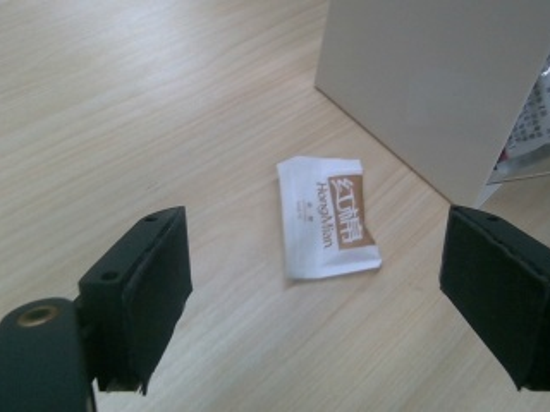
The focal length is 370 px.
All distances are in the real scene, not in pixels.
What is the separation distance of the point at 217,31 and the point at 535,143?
0.692ft

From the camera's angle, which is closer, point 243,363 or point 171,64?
point 243,363

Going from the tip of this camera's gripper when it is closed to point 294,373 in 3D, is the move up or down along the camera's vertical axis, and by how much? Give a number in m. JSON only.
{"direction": "down", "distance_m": 0.064}

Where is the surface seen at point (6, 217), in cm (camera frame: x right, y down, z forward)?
(-13.2, 0.6, 18.3)

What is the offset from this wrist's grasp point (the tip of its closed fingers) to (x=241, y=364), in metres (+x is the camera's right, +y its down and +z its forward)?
(-0.025, 0.061, 0.046)

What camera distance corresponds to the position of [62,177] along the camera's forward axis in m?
0.197

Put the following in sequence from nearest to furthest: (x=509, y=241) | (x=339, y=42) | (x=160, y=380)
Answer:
(x=509, y=241), (x=160, y=380), (x=339, y=42)

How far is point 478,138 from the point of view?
0.564ft

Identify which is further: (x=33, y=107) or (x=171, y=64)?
(x=171, y=64)

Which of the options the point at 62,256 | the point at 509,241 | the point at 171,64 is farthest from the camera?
the point at 171,64

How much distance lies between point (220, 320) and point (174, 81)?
15.4 centimetres

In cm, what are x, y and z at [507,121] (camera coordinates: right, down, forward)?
(9.9, -3.6, 15.6)

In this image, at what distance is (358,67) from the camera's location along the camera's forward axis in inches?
8.21

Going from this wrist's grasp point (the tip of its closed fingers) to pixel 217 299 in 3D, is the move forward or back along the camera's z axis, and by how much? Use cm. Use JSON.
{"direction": "forward", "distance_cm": 5.9}

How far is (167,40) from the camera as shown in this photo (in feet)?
0.842

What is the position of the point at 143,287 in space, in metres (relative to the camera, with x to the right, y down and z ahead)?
(-0.025, 0.016, 0.072)

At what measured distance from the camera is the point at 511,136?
0.168 m

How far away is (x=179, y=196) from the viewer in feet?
0.648

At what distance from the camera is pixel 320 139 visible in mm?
225

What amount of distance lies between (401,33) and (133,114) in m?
0.154

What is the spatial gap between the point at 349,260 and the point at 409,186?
6.4 centimetres

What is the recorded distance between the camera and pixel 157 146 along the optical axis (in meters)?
0.212

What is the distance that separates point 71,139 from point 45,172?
24mm

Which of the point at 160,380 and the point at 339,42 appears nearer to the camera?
the point at 160,380

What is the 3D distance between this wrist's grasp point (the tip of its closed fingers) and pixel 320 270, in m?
0.071

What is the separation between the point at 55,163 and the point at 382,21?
0.604ft

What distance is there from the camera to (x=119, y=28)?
259 millimetres
